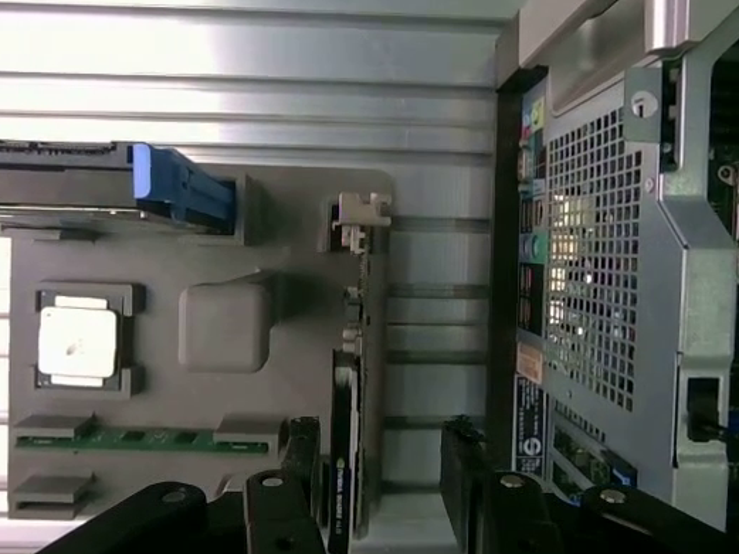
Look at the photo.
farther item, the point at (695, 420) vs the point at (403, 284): point at (403, 284)
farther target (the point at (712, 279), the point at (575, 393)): point at (575, 393)
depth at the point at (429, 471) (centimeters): 34.1
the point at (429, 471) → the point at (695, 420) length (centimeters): 19.5
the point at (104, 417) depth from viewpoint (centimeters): 32.3
